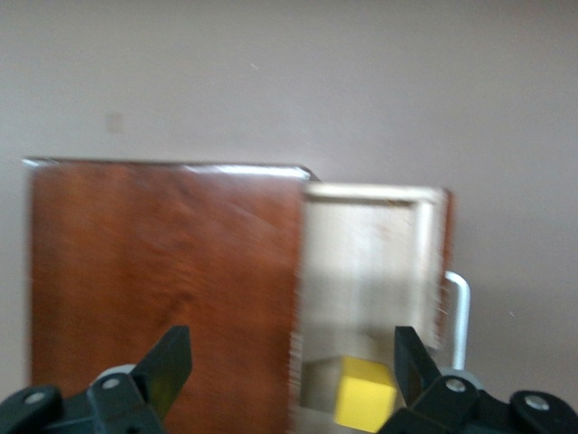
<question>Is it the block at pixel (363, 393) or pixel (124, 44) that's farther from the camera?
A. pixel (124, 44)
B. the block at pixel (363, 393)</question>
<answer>A. pixel (124, 44)</answer>
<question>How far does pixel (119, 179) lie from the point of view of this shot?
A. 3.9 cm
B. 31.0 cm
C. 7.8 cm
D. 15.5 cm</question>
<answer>B. 31.0 cm</answer>
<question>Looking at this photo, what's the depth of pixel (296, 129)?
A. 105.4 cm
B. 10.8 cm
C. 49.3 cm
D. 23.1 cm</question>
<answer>C. 49.3 cm</answer>
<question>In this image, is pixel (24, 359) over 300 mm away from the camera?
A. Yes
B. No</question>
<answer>A. Yes</answer>
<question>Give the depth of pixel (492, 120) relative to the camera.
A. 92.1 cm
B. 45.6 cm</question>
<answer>B. 45.6 cm</answer>
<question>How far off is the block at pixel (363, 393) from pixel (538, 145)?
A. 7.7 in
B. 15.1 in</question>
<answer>B. 15.1 in</answer>
